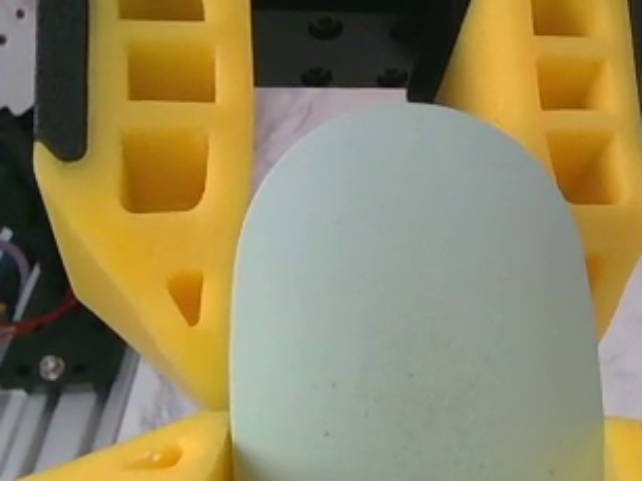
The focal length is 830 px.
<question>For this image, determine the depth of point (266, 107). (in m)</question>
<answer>approx. 0.665 m</answer>
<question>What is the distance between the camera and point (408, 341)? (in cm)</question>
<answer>approx. 8.7 cm</answer>
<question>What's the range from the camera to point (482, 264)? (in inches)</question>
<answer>approx. 3.5 in</answer>
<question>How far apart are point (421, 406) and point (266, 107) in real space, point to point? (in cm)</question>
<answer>approx. 59.5 cm</answer>
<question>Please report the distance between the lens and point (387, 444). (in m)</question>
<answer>approx. 0.085 m</answer>
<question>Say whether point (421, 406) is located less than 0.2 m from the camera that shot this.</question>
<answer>yes</answer>
